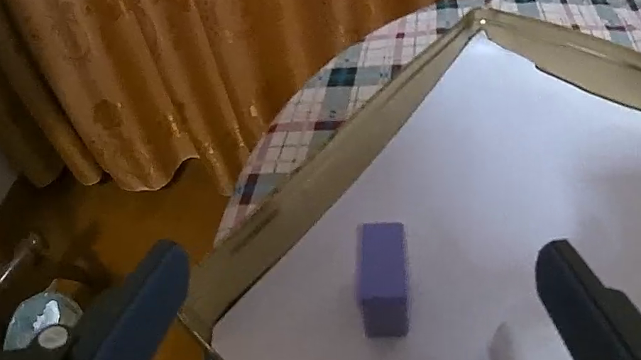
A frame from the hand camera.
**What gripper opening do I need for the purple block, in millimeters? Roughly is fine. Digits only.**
19

